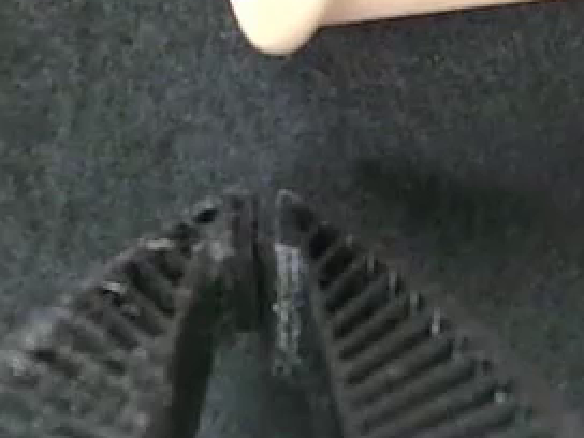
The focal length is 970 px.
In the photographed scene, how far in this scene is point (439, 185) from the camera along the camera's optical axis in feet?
0.484

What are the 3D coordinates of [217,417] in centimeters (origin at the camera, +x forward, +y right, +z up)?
(14.8, -1.1, -2.9)

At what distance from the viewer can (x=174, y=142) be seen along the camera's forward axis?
0.144 m

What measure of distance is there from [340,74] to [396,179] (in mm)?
18

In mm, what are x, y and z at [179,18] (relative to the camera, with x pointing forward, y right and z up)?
(143, -17, 30)

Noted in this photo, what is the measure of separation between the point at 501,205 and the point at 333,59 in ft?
0.111

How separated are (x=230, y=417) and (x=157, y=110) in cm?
4.6

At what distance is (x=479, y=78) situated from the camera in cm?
14.7

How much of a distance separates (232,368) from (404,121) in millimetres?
45

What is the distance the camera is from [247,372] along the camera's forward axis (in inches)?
5.82

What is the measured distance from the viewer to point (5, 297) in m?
0.144

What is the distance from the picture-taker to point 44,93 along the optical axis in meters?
0.142

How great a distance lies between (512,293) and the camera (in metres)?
0.149

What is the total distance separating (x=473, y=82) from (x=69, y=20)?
0.061 metres

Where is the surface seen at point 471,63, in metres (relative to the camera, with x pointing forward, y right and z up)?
(0.146, 0.027, 0.024)

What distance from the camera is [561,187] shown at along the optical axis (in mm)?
149

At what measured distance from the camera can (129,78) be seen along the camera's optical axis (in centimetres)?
14.3

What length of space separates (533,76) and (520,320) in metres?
0.037
